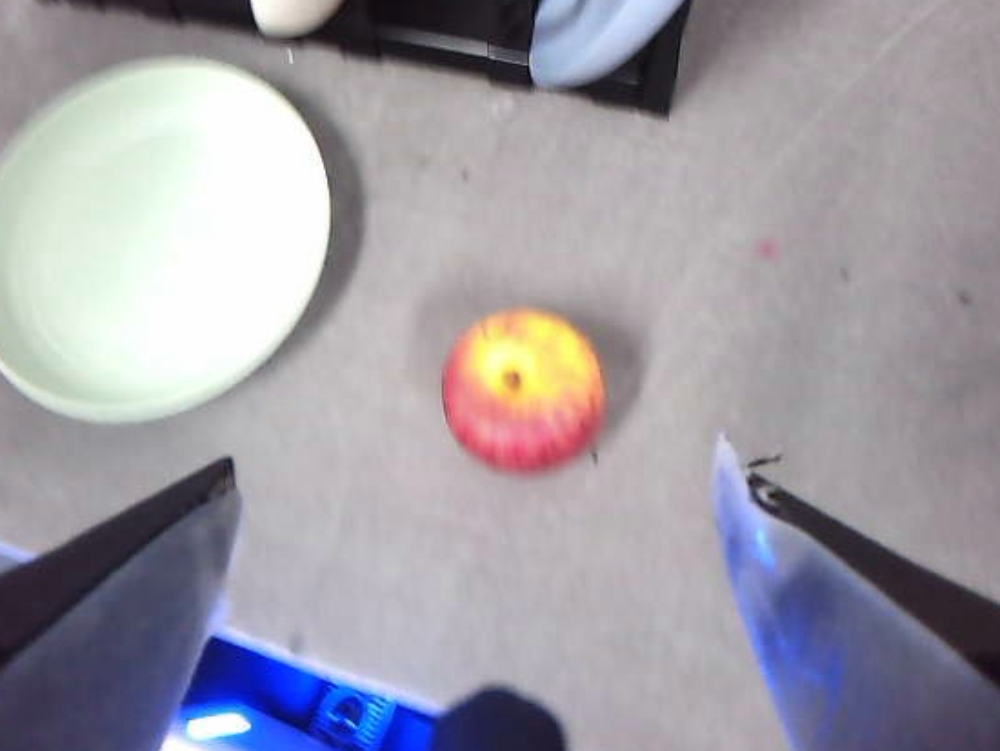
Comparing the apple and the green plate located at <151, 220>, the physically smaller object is the apple.
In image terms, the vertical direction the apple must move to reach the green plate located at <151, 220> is up.
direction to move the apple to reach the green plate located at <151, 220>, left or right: left
